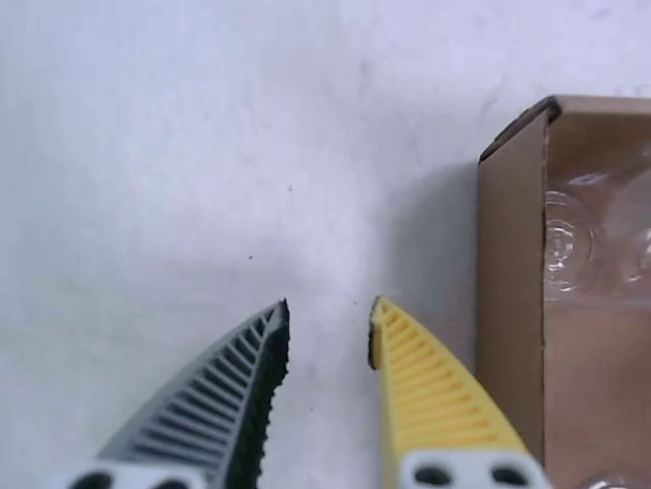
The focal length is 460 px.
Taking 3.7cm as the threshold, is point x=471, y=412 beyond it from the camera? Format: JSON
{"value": true}
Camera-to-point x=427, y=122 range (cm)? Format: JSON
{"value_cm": 15.5}
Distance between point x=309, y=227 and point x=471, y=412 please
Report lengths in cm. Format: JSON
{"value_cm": 7.7}
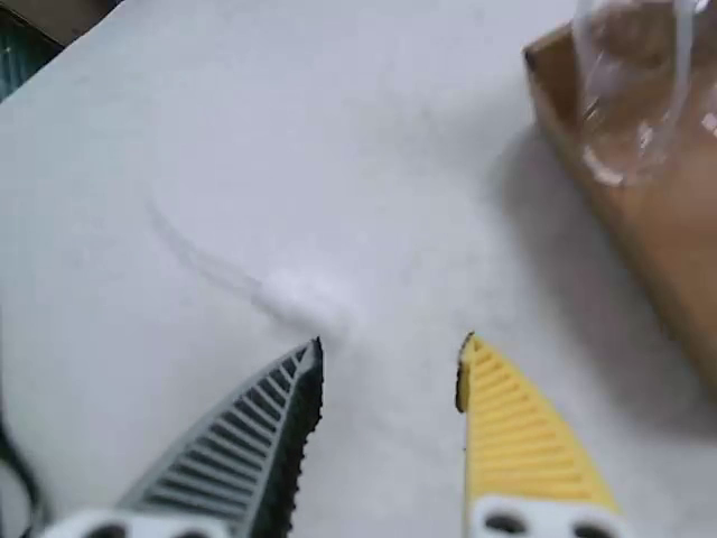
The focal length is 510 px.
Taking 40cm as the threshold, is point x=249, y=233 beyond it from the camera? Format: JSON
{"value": false}
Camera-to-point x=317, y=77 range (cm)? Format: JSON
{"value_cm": 27.6}
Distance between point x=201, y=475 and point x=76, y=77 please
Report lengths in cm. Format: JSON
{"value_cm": 31.8}
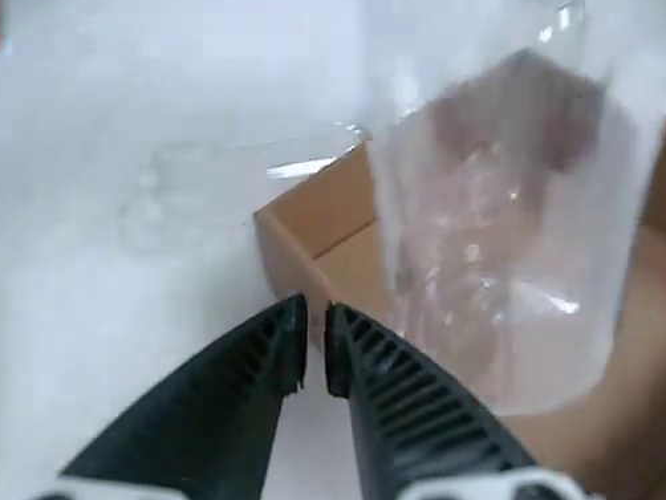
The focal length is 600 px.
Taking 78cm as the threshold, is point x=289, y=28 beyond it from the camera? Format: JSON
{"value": false}
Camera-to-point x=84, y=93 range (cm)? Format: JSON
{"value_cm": 41.2}
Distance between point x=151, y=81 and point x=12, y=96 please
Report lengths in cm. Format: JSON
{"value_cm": 9.6}
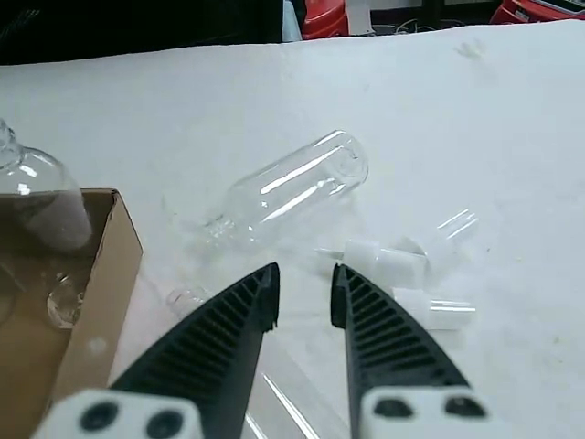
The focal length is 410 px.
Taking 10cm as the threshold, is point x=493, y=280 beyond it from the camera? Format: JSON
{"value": true}
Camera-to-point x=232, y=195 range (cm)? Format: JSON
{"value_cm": 34.0}
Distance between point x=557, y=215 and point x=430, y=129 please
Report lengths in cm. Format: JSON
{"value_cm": 13.3}
